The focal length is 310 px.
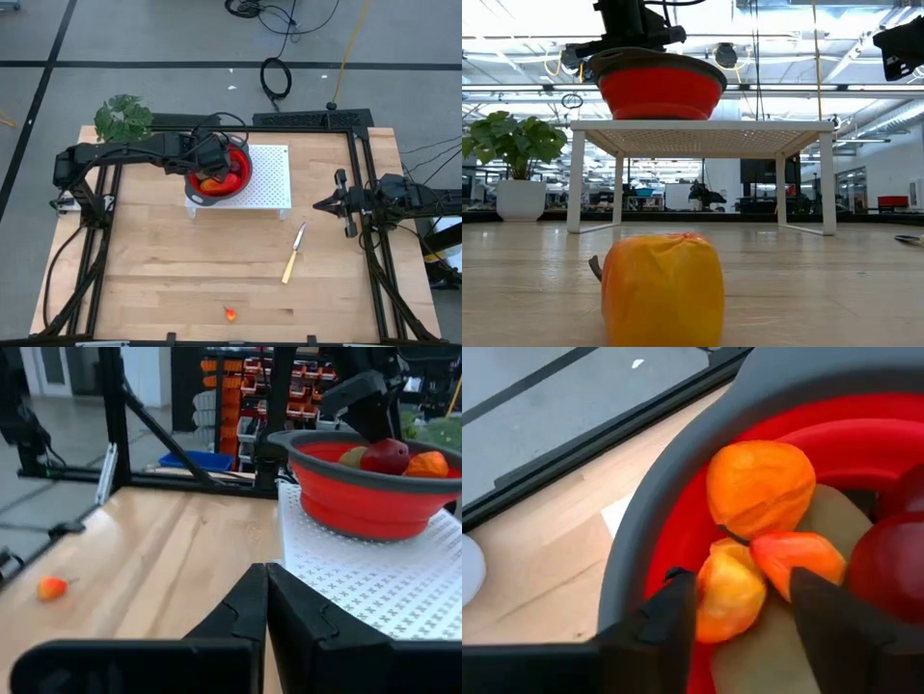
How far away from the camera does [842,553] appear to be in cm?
11.4

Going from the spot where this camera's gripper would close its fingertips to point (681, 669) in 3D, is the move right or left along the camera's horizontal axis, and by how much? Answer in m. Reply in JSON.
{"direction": "left", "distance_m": 0.020}

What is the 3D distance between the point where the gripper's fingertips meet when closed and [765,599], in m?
0.017

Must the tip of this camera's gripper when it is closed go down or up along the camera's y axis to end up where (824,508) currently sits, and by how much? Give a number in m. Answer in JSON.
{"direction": "up", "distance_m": 0.025}

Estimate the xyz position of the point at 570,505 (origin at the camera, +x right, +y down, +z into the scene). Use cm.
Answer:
(-14.2, -1.7, 37.3)

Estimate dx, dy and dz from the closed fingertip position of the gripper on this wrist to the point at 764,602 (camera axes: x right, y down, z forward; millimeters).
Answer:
(10, 11, 9)

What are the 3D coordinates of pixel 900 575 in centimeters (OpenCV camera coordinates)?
(5.9, 1.6, 8.4)

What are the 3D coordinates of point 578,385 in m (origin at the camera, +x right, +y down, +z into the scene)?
(-0.477, -0.560, 1.332)

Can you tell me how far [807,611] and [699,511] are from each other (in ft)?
0.203

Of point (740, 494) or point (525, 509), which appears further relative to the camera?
point (525, 509)

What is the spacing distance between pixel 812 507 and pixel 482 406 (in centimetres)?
170.7

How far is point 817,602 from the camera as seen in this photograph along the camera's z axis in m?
0.080

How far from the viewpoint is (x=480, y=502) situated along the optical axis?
1.251ft

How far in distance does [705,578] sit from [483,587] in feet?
1.181

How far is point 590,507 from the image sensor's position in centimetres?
36.8

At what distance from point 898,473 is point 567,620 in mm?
332

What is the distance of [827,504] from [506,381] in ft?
5.610

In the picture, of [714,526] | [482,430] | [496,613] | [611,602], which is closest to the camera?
[611,602]

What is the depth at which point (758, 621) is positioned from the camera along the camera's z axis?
4.59 inches

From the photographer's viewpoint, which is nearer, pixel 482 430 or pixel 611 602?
pixel 611 602

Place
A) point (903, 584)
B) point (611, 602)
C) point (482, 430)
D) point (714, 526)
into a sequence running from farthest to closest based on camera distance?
1. point (482, 430)
2. point (714, 526)
3. point (611, 602)
4. point (903, 584)

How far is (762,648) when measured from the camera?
11.3cm

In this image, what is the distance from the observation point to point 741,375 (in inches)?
5.45

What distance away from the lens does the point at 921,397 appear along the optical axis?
116 millimetres

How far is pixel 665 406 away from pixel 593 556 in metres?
0.190

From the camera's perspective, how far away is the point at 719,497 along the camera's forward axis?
4.68 inches

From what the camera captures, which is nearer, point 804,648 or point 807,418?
point 804,648
